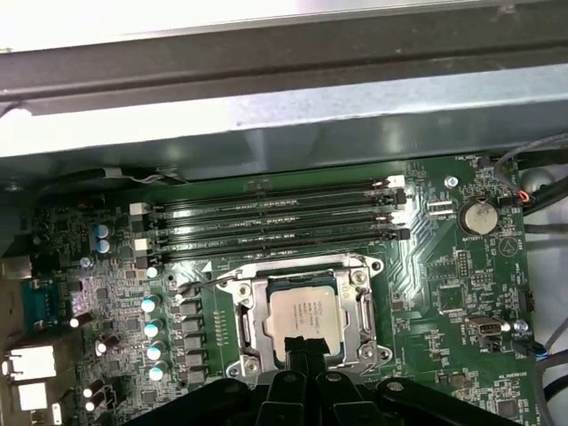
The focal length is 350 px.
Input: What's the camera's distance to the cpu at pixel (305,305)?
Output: 8.2 in
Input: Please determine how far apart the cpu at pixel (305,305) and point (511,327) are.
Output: 5.2 in
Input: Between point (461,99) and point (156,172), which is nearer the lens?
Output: Point (461,99)
